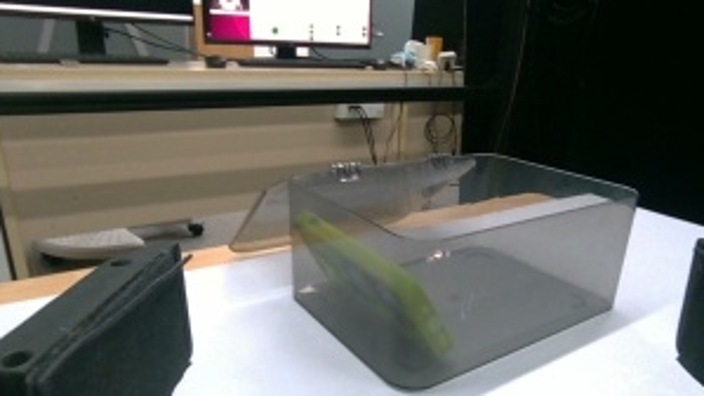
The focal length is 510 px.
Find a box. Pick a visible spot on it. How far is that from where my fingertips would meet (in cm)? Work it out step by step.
Where the fingertips would meet: at (424, 257), depth ≈ 11.2 cm
Box: at (467, 265), depth ≈ 29.1 cm
Ahead = object depth - fingertip depth = 29.1 - 11.2 = 17.9 cm
Right of the fingertips ≈ 4.1 cm
Down from the fingertips ≈ 1.5 cm
Total distance = √(ahead² + right² + down²) = √(17.9² + 4.1² + 1.5²) = 18.4 cm
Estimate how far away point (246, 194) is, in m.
1.572
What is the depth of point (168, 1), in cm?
161.2
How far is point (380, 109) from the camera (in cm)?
170.4
